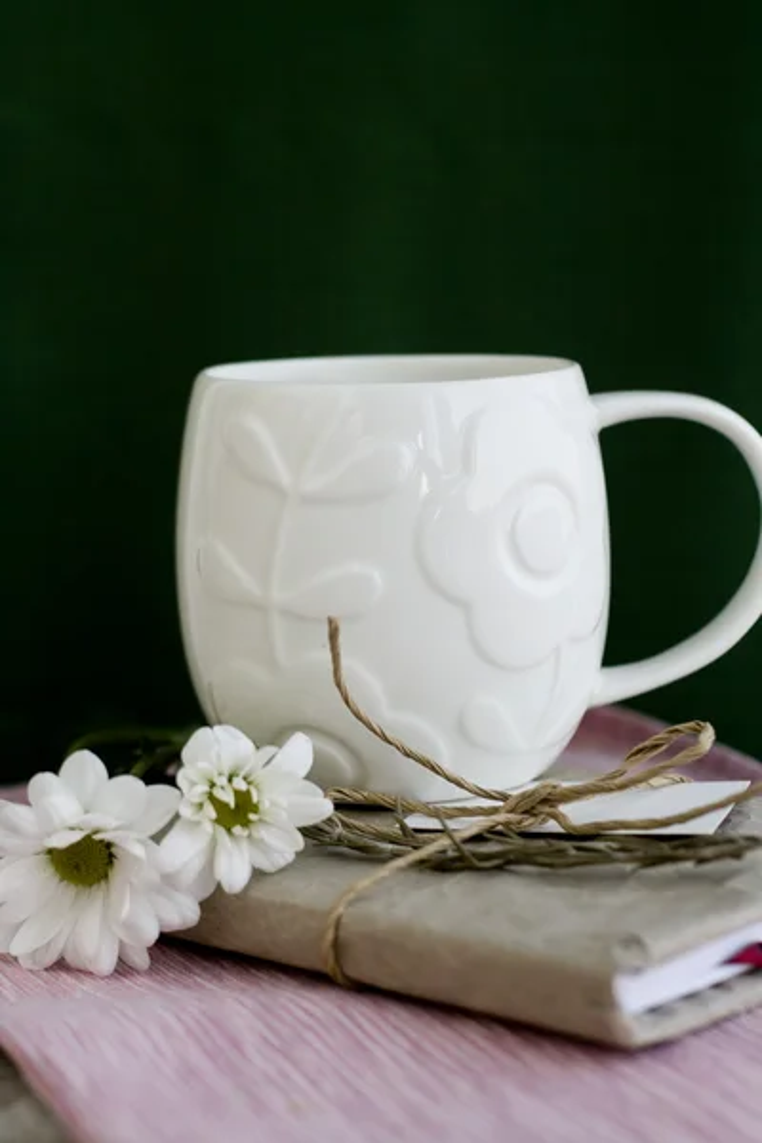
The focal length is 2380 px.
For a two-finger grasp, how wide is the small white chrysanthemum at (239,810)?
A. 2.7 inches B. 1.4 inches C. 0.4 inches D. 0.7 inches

B.

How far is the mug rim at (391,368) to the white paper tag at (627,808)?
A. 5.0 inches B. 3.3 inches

A.

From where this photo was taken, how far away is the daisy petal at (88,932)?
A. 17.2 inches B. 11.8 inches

A.

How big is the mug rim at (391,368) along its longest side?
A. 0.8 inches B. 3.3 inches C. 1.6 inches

B.

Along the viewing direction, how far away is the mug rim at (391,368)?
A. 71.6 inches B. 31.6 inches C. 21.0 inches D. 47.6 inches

C.

